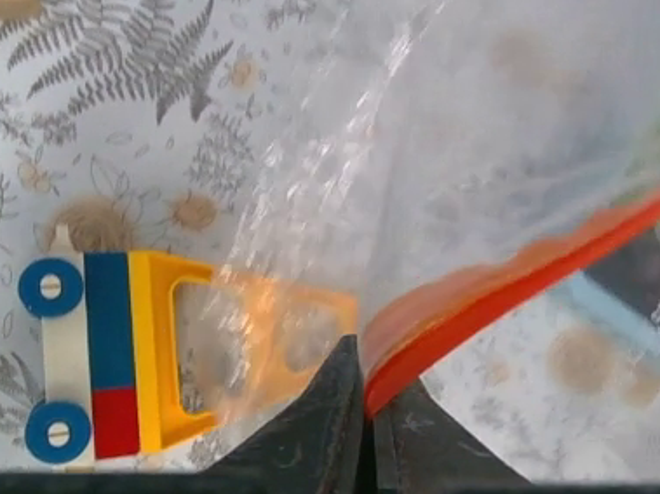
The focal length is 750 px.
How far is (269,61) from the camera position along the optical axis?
421mm

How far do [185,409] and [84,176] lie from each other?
134mm

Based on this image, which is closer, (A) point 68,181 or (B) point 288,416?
(B) point 288,416

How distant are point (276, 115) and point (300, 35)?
0.049 m

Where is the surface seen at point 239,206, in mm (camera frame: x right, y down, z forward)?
(-48, -22, 411)

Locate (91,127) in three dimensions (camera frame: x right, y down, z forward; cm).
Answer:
(-12.5, -6.3, 40.5)

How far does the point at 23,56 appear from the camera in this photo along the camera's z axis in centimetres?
40.4

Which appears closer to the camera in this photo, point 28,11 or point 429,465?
point 429,465

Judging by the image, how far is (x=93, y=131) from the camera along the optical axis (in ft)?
1.327

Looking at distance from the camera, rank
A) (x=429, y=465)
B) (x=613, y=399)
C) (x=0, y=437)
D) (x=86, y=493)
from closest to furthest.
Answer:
(x=86, y=493) → (x=429, y=465) → (x=0, y=437) → (x=613, y=399)

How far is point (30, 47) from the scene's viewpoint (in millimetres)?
405

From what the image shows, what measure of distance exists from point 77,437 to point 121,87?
18.5 centimetres

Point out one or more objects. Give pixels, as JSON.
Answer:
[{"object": "zipper", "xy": [589, 239]}]

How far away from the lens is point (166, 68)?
41.3cm

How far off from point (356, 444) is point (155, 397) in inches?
10.92

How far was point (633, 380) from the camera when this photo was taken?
42.5 centimetres

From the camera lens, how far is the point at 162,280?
36.5cm

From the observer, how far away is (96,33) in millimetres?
410
